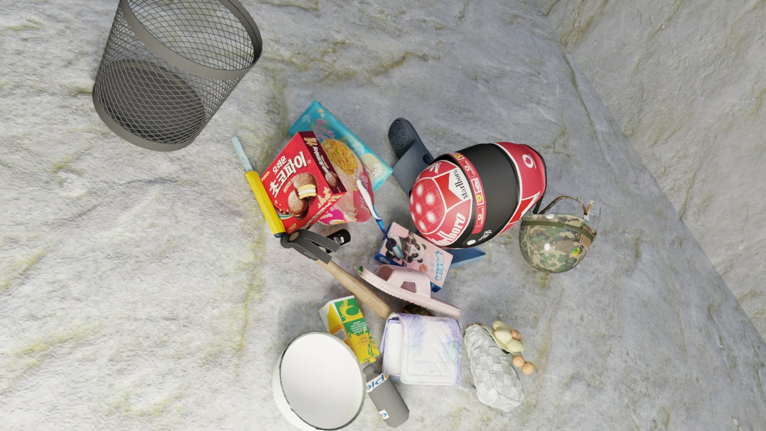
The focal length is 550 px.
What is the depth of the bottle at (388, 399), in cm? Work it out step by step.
Edge pixels: (367, 364), (401, 424)
Real size parallel to the image plane ≈ 11.8 cm
Size in the image = √((401 - 367)² + (424 - 364)²) = 69 px
Depth = focal length × real size / size in the image = 550 × 11.8 / 69 = 94.1 cm
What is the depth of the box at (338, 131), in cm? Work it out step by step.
Edge pixels: (300, 115), (381, 184)
Real size parallel to the image plane ≈ 23.9 cm
Size in the image = √((381 - 300)² + (184 - 115)²) = 106 px
Depth = focal length × real size / size in the image = 550 × 23.9 / 106 = 124.0 cm
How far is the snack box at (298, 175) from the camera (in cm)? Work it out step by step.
Edge pixels: (282, 149), (320, 217)
Real size parallel to the image plane ≈ 14.2 cm
Size in the image = √((320 - 282)² + (217 - 149)²) = 78 px
Depth = focal length × real size / size in the image = 550 × 14.2 / 78 = 100.1 cm
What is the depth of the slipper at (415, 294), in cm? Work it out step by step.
Edge pixels: (359, 273), (460, 310)
Real size parallel to the image plane ≈ 21.3 cm
Size in the image = √((460 - 359)² + (310 - 273)²) = 108 px
Depth = focal length × real size / size in the image = 550 × 21.3 / 108 = 108.5 cm
